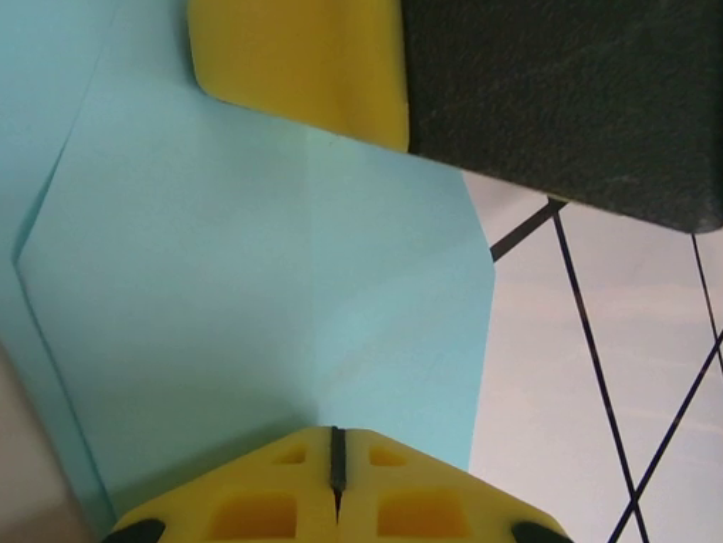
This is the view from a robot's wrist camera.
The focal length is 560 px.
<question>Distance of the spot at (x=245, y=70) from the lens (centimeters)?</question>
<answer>Around 7.0 centimeters</answer>
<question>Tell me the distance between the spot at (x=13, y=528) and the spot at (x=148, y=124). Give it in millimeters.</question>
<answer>Around 56 millimeters</answer>
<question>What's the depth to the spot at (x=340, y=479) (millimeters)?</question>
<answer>Around 74 millimeters</answer>
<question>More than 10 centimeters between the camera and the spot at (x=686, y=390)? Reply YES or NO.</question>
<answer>YES</answer>
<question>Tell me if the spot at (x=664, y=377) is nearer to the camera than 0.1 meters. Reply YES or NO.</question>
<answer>NO</answer>
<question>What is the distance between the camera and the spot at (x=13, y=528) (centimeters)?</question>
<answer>Around 6.7 centimeters</answer>
